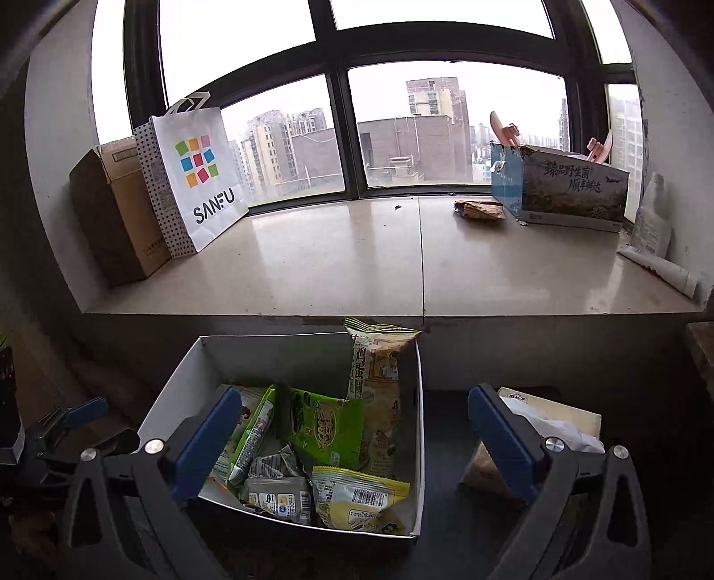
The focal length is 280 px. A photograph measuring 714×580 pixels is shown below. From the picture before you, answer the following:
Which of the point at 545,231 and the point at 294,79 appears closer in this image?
the point at 545,231

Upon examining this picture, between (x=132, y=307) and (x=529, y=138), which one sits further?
(x=529, y=138)

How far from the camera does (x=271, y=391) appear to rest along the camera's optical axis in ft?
0.99

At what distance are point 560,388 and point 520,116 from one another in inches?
28.38

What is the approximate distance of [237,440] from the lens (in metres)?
0.26

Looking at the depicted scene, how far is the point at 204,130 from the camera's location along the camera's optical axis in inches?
23.20

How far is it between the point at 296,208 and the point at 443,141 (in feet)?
1.58

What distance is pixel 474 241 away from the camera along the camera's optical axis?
420mm

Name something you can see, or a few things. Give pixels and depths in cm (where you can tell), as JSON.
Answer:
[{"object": "cardboard carton", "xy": [116, 209]}, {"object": "windowsill", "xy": [339, 267], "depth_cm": 41.0}, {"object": "white shopping bag", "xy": [197, 178], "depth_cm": 60.4}, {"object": "printed box", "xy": [571, 187], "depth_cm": 38.3}, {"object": "tissue pack", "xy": [554, 424], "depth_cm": 15.5}]

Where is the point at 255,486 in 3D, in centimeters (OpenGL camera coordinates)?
(-9.5, -17.5, -21.7)

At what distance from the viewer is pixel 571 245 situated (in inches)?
14.59

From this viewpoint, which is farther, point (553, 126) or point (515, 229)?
point (553, 126)

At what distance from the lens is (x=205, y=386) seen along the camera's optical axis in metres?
0.34

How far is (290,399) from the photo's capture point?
312mm

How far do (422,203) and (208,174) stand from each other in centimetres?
60.5

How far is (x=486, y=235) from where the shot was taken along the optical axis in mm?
433

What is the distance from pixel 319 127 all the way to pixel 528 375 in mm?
797

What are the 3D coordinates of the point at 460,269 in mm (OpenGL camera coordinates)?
(148, 54, -353)
